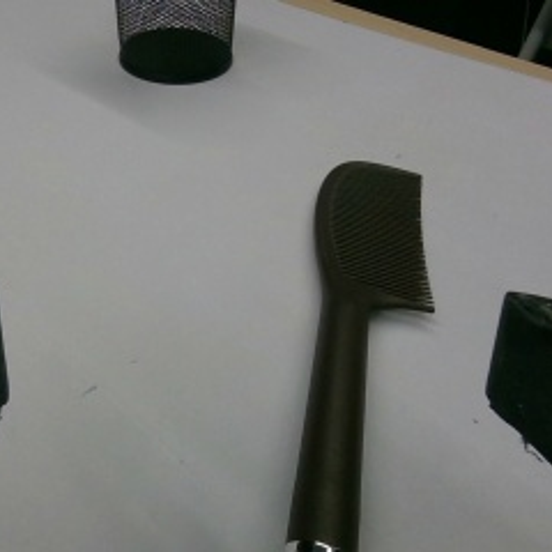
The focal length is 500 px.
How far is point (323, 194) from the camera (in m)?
0.254
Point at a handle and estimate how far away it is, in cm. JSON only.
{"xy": [325, 514], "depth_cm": 14.0}
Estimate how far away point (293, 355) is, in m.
0.192
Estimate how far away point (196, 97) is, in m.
0.330
